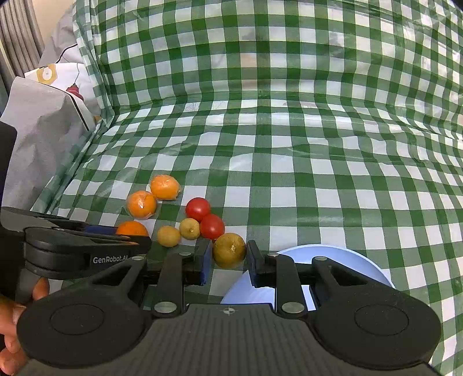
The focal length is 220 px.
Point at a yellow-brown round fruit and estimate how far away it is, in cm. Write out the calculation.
Position in the image: (229, 250)
Edge pixels: (229, 232), (229, 268)
Apparent size = 268 − 232 = 36 px
Actual size ≈ 2.4 cm
Depth = focal length × actual size ÷ apparent size = 220 × 2.4 ÷ 36 = 14.7 cm
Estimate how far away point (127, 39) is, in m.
0.348
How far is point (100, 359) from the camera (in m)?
0.032
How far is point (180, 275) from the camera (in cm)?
7.8
